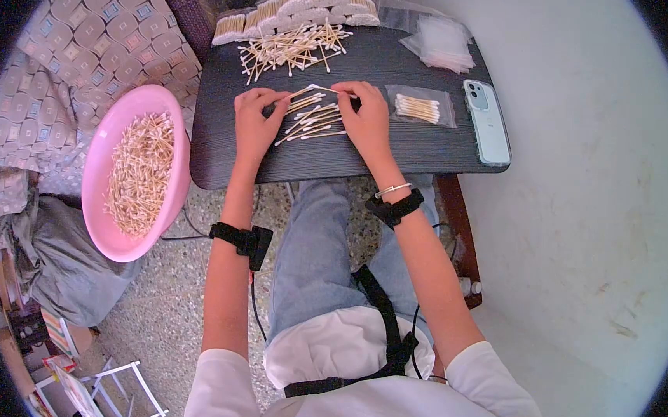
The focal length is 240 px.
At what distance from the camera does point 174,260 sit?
820 millimetres

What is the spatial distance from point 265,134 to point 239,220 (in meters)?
0.124

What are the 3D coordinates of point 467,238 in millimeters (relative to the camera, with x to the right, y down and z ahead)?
(466, 103, 732)

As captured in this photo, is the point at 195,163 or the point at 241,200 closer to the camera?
the point at 241,200

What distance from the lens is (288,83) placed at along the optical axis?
359 mm

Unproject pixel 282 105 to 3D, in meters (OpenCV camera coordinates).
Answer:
(-0.077, -0.156, 0.329)

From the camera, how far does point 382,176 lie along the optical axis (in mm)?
313

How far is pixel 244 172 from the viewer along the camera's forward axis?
0.308 m

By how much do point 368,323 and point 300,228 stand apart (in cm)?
25.8

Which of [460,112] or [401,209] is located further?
[460,112]

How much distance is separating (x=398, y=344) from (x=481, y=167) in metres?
0.336

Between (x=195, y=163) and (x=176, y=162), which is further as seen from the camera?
(x=195, y=163)

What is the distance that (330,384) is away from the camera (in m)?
0.320

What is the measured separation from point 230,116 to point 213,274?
0.836 feet

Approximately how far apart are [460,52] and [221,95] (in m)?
0.459

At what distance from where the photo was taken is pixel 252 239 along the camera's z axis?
0.326m

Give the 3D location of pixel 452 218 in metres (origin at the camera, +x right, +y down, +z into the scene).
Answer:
(0.431, 0.035, 0.789)

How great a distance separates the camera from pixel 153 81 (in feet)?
1.239

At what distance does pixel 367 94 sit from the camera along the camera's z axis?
29.7 centimetres

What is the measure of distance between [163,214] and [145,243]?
6.5 cm

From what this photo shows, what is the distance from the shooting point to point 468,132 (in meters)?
0.349
